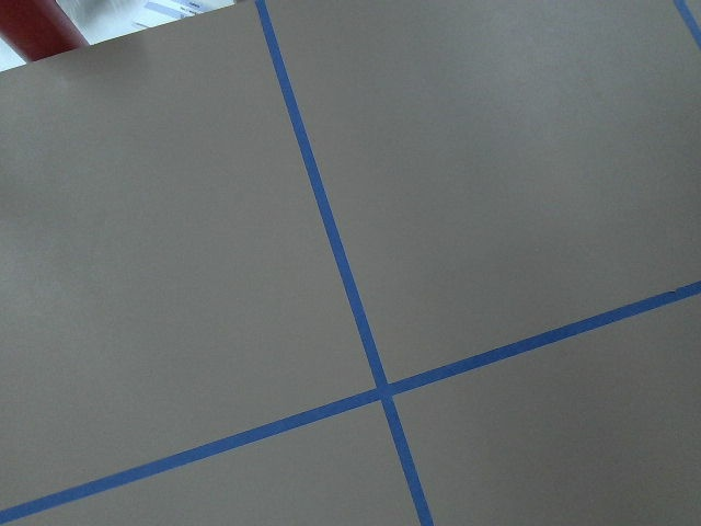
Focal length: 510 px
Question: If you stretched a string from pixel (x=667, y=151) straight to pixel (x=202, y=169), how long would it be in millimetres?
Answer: About 426 mm.

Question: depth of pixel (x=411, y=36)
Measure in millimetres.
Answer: About 488 mm.

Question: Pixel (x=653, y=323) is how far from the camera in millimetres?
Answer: About 434 mm.

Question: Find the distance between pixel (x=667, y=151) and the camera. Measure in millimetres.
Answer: About 463 mm.

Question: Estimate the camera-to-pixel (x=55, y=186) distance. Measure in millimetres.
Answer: About 461 mm.

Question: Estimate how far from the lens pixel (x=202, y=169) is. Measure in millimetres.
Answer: About 464 mm.

